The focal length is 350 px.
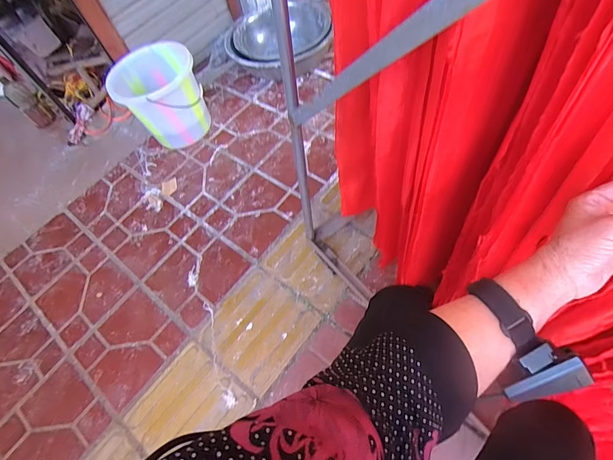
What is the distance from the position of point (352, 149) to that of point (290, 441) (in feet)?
2.40

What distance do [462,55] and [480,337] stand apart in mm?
283

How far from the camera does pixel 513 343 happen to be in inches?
12.32

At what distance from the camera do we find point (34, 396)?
3.711ft

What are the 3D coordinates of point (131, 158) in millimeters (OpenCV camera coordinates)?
(-854, -348, 1720)

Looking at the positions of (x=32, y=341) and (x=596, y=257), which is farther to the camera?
(x=32, y=341)

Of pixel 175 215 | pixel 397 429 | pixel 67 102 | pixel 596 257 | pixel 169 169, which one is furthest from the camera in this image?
pixel 67 102

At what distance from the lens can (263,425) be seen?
21.4 cm

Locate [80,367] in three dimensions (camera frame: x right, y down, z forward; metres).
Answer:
(-0.742, 0.451, 1.157)

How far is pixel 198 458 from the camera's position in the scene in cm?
17.3

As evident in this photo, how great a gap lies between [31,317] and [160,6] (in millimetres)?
1443

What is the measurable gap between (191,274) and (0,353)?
2.345ft

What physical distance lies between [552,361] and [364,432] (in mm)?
182

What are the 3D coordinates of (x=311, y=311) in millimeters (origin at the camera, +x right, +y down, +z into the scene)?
(15, 261, 1135)

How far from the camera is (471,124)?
1.518 feet

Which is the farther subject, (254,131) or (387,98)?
(254,131)

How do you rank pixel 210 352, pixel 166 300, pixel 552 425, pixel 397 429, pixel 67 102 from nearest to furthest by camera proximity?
pixel 397 429 → pixel 552 425 → pixel 210 352 → pixel 166 300 → pixel 67 102

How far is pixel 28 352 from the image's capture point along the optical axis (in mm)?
1252

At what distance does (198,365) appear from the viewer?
43.50 inches

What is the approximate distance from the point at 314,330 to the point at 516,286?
83.5cm

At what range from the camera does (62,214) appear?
1574 mm

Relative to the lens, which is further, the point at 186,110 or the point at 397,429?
the point at 186,110
